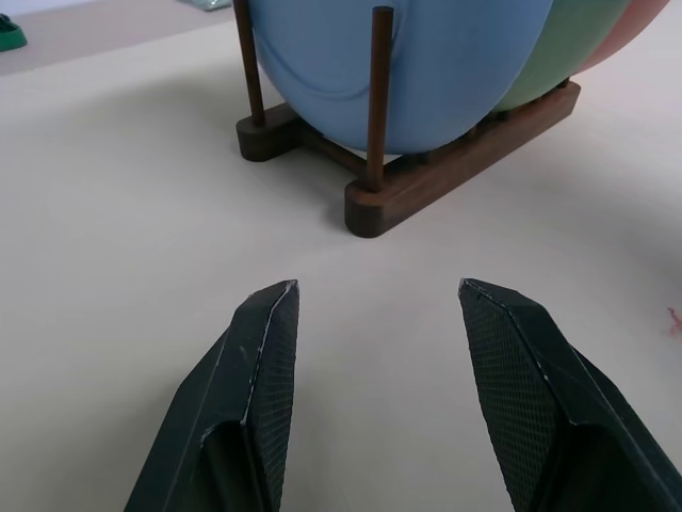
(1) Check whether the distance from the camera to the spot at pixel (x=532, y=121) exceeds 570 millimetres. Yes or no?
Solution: no
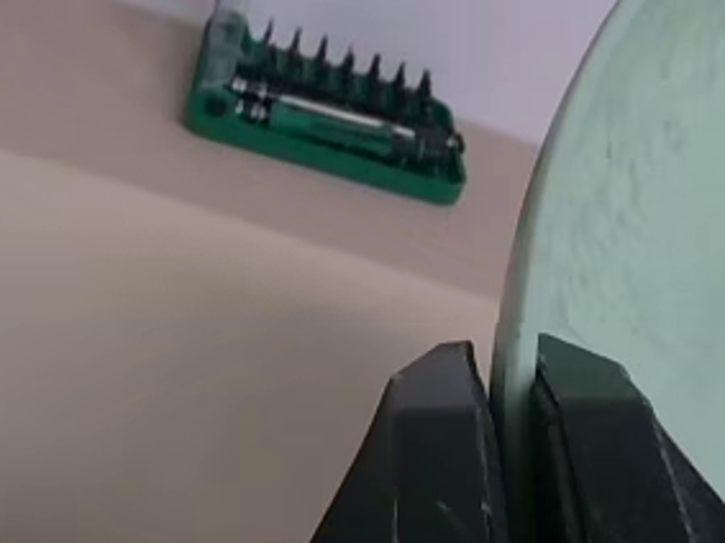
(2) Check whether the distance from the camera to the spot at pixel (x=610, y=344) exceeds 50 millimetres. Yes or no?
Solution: yes
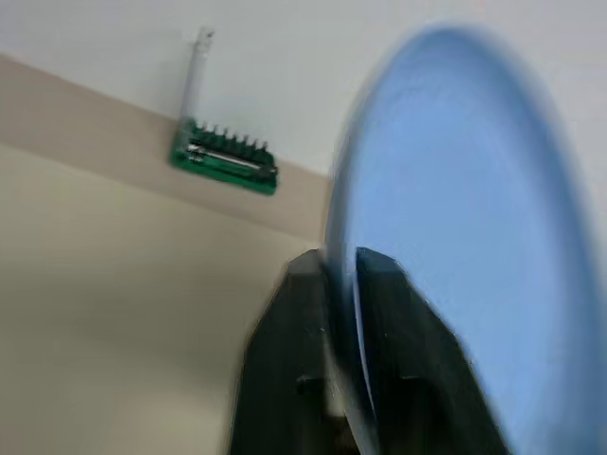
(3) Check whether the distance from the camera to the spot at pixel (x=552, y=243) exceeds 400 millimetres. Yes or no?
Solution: no
